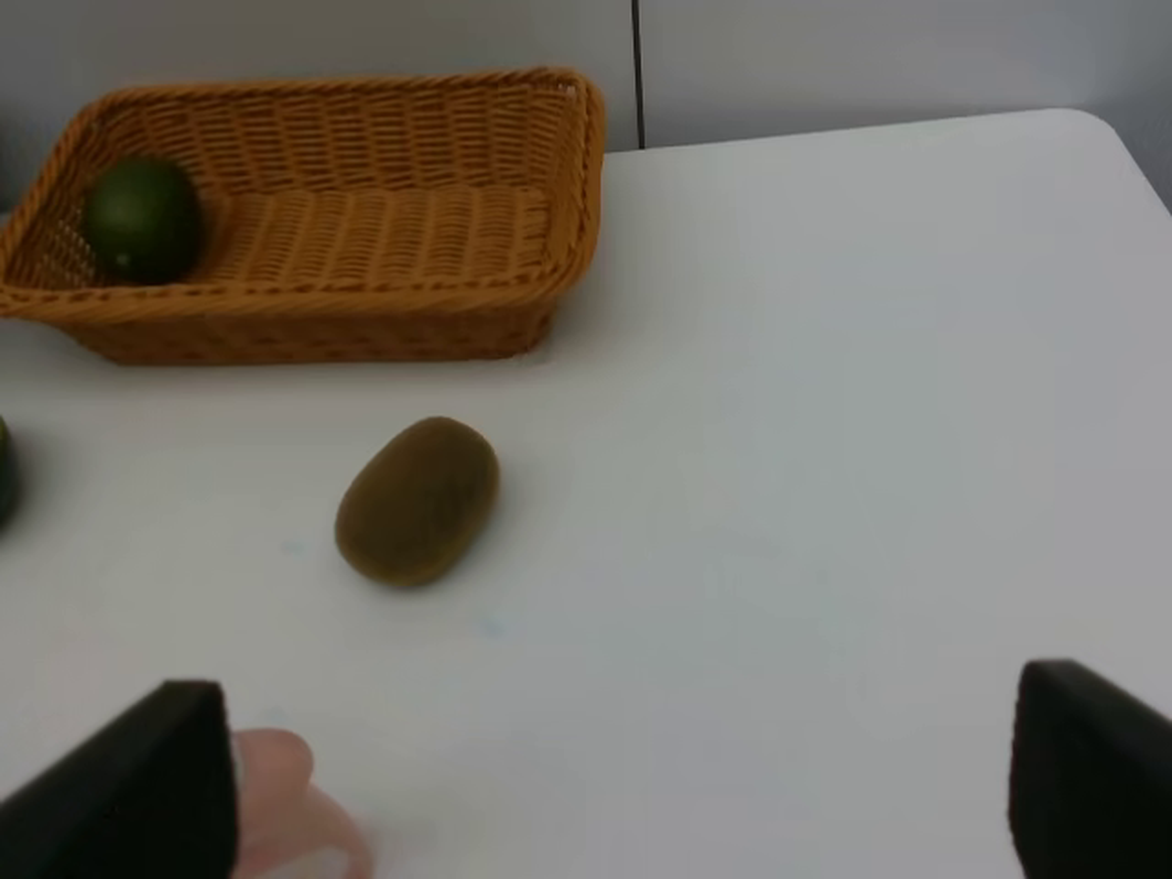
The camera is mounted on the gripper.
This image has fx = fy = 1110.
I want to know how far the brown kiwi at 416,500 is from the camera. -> About 45.5 centimeters
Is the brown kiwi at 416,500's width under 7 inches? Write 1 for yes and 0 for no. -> 1
